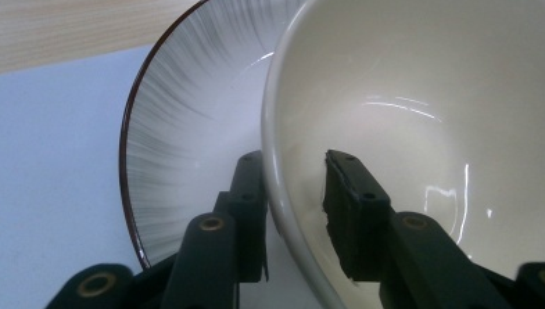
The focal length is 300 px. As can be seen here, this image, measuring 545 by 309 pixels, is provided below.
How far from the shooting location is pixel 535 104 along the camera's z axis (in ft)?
0.339

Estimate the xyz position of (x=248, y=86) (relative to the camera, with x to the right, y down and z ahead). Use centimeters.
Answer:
(-1.1, -3.1, 13.9)

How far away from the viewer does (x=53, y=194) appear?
11.7 cm

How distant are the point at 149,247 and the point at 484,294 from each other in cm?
8.3

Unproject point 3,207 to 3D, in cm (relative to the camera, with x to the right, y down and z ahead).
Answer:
(-10.3, 2.0, 11.2)

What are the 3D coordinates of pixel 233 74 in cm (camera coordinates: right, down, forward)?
(-1.8, -3.6, 13.6)

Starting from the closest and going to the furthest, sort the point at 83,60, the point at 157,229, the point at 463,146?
the point at 157,229 → the point at 463,146 → the point at 83,60

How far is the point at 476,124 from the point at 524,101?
0.016 meters

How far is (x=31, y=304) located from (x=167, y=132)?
0.251ft

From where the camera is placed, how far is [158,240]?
0.096 metres

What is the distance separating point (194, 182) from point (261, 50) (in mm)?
70

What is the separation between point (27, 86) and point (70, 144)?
0.114 feet

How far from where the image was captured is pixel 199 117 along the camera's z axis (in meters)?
0.126

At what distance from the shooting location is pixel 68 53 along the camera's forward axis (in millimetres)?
164

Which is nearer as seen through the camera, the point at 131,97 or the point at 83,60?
the point at 131,97

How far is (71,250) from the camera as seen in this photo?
11.1 cm

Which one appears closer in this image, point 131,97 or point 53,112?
point 131,97

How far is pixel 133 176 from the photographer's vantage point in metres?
0.096

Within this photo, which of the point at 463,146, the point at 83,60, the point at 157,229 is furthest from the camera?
the point at 83,60

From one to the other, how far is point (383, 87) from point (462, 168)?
1.72 inches

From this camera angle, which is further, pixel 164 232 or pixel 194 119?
pixel 194 119

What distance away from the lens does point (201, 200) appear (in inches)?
4.64

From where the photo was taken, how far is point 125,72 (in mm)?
140
